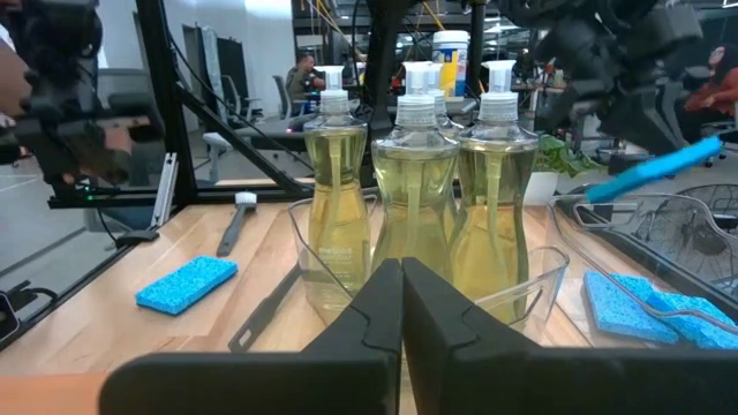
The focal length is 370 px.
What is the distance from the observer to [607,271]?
474 millimetres

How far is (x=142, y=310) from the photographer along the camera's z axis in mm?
420

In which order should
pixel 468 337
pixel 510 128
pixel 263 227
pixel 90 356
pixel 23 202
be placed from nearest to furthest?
pixel 468 337
pixel 510 128
pixel 90 356
pixel 263 227
pixel 23 202

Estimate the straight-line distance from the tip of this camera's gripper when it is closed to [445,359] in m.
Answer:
0.046

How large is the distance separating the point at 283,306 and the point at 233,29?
6.027m

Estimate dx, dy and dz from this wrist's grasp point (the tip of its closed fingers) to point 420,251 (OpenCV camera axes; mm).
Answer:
(30, 12, 167)

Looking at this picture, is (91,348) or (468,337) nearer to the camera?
(468,337)

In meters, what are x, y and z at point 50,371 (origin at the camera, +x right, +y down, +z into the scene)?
(-0.285, 0.146, 0.334)

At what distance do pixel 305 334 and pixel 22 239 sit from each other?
331.8cm

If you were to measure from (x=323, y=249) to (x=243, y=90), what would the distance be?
6.111 meters

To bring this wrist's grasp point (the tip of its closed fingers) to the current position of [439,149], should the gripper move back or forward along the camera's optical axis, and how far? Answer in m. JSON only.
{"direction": "forward", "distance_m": 0.134}

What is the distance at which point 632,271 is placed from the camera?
1.554ft

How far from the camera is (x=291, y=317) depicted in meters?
0.400

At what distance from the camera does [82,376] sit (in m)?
0.238

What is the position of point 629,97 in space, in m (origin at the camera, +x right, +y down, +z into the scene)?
(0.272, -0.117, 0.382)

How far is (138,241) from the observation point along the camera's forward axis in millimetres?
595

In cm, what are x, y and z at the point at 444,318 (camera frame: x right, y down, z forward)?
(1.5, 2.0, 6.9)

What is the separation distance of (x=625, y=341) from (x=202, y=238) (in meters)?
0.577

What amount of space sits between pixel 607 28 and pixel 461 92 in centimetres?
83.8

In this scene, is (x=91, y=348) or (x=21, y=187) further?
(x=21, y=187)

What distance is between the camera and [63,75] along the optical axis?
38.5cm

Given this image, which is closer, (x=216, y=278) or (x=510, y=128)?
(x=510, y=128)

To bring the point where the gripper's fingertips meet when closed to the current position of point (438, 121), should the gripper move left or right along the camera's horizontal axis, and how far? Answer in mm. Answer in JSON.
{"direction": "right", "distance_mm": 43}

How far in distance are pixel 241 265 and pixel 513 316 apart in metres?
0.368

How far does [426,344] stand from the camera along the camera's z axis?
0.246 feet

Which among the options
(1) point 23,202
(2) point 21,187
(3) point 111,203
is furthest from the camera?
(2) point 21,187

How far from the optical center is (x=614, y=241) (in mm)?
553
